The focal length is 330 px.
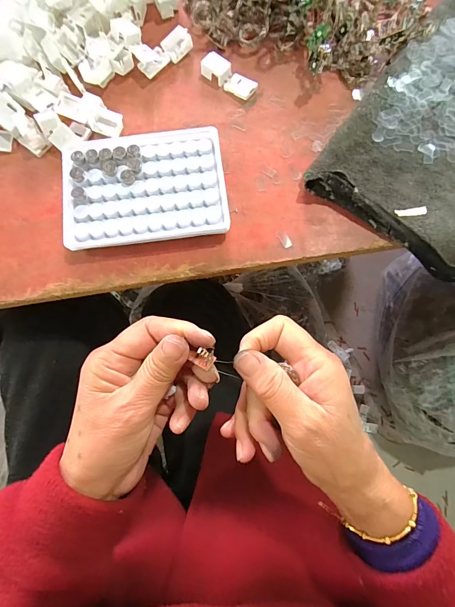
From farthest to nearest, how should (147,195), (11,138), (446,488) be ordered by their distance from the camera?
1. (446,488)
2. (11,138)
3. (147,195)

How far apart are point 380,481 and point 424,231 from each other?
186mm

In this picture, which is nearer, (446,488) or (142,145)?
(142,145)

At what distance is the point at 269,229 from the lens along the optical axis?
0.27 metres

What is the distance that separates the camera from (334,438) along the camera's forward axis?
0.19 meters

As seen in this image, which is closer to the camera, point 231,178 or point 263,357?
point 263,357

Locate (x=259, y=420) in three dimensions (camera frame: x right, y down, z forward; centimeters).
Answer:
(2.0, 7.4, 20.9)

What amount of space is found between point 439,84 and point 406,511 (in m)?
0.34

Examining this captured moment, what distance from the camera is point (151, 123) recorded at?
300 mm

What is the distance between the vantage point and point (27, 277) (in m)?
0.27

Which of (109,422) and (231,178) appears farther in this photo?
(231,178)

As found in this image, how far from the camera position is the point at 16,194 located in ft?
0.93

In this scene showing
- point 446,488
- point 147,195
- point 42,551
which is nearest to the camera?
point 42,551

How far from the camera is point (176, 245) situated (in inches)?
10.68

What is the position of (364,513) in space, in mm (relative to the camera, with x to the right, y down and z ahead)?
(85, 130, 203)

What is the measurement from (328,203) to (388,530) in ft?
0.78

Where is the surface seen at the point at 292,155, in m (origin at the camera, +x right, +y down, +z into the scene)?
(0.057, -0.131, 0.289)

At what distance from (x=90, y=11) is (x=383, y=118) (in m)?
0.29

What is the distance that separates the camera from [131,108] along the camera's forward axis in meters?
0.30

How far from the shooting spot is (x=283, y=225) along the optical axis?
0.897 ft

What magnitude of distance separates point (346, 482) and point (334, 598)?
0.14 metres

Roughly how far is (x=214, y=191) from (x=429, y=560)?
0.956 feet

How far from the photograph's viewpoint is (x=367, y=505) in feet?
0.66
